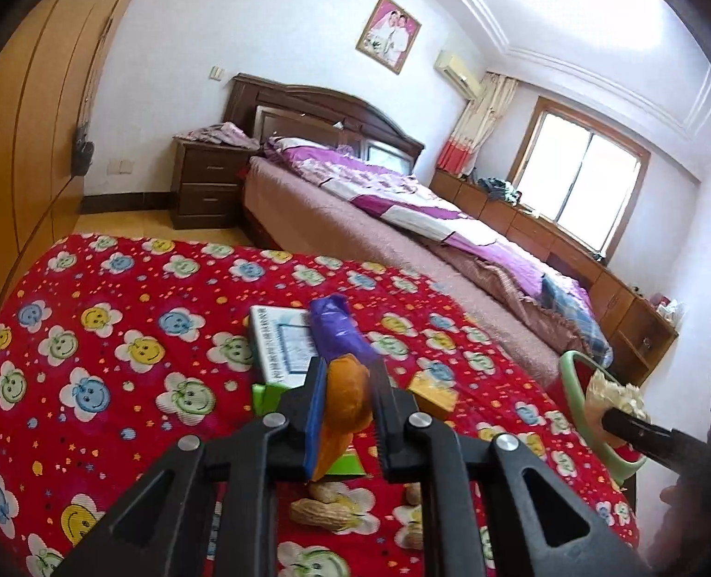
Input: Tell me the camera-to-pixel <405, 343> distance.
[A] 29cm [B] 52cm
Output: A
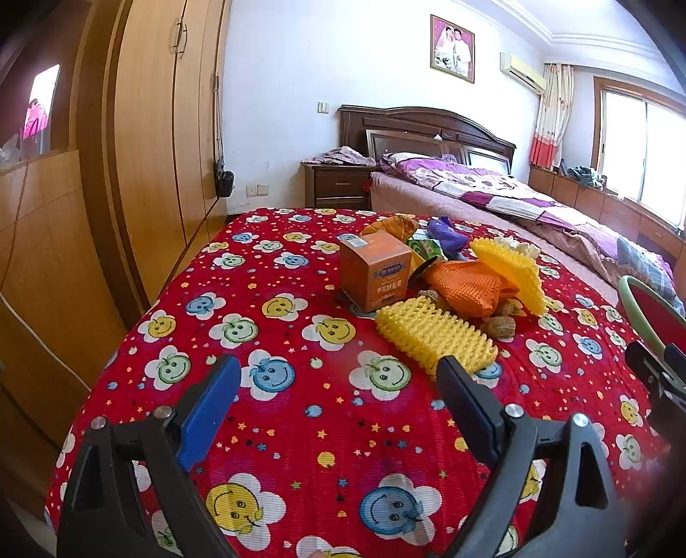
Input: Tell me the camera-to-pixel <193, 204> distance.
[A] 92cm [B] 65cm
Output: A
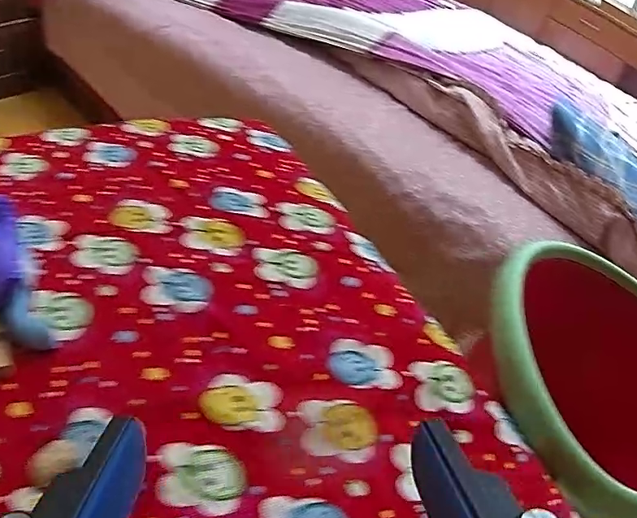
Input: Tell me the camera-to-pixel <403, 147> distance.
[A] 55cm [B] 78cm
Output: B
